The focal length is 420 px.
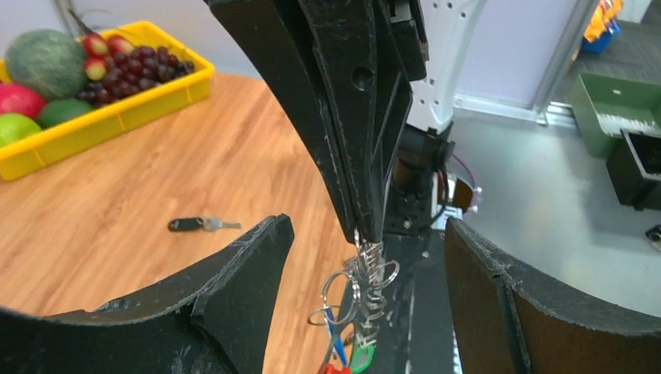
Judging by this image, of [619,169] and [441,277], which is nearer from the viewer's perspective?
[441,277]

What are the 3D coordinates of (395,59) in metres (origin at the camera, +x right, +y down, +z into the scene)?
(0.028, -0.055, 0.178)

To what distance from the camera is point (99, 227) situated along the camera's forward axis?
598 mm

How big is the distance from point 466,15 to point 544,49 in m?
0.420

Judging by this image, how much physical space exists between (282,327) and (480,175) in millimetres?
416

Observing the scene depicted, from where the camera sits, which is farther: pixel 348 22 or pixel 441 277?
pixel 441 277

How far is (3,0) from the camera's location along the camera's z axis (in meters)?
0.799

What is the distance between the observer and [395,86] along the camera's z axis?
18.9cm

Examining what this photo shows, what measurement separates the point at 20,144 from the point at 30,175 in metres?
0.064

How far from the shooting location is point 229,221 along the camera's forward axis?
2.013ft

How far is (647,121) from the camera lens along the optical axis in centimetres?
82.6

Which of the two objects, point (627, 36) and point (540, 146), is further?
point (627, 36)

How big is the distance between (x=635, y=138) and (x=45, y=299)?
90.6cm

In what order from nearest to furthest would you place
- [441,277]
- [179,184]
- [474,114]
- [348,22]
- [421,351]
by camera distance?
[348,22] → [421,351] → [441,277] → [179,184] → [474,114]

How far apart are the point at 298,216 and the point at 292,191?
0.052m

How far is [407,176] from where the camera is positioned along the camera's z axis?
621 millimetres

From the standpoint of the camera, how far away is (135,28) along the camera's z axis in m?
0.865

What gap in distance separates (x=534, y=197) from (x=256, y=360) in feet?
2.177

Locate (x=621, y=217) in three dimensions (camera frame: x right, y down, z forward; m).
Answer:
(0.480, 0.052, 0.648)

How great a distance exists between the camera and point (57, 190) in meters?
0.641

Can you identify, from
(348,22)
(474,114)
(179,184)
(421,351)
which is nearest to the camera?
(348,22)

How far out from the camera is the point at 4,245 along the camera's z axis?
0.573 metres

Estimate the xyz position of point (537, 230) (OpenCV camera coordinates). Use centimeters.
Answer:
(32.1, 6.8, 62.3)
